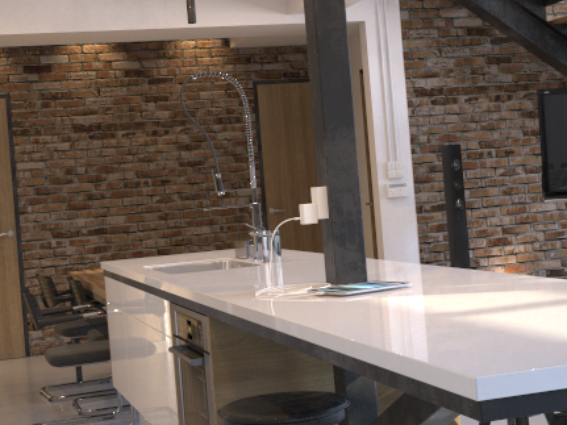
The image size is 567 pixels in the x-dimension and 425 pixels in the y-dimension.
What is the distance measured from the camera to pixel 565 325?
2213 millimetres

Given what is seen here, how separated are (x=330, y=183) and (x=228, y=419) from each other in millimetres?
795

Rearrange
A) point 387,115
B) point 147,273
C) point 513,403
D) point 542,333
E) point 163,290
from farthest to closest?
point 387,115 > point 147,273 > point 163,290 > point 542,333 > point 513,403

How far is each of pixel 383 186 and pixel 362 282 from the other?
16.5 ft

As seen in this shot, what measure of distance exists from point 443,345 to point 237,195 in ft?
26.0

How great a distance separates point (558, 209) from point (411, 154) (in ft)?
4.18

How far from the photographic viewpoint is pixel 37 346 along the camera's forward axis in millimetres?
9523

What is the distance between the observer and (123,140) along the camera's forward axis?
9.70 m

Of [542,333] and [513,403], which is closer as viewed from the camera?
[513,403]

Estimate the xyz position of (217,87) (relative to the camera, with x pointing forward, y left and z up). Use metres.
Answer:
(9.93, 0.56, 1.07)

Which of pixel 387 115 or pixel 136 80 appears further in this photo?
pixel 136 80

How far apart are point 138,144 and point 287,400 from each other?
678cm

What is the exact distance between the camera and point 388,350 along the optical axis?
208 centimetres

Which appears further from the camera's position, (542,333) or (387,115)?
(387,115)

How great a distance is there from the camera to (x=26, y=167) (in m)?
9.49

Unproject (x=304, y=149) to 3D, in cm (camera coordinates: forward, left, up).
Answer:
(1013, -18, 55)

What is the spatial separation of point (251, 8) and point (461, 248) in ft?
7.36

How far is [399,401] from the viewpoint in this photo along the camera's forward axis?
3055mm

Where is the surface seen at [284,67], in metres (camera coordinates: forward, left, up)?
(10.09, -0.01, 1.26)

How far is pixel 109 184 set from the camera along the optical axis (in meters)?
9.68

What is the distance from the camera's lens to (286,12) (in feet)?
27.1

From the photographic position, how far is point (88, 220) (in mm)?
9634

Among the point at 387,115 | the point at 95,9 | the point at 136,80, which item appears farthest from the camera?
the point at 136,80
